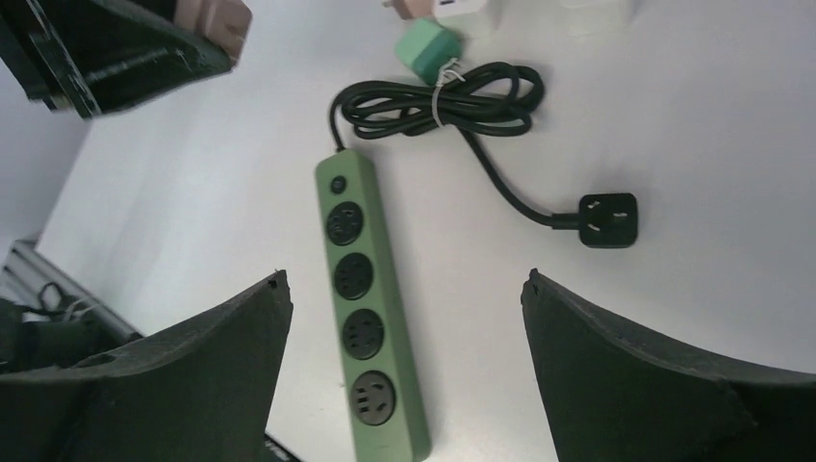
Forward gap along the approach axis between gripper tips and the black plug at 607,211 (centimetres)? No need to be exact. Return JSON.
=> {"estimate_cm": 9}
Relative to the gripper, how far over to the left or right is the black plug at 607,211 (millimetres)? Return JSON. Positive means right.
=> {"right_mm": 124}
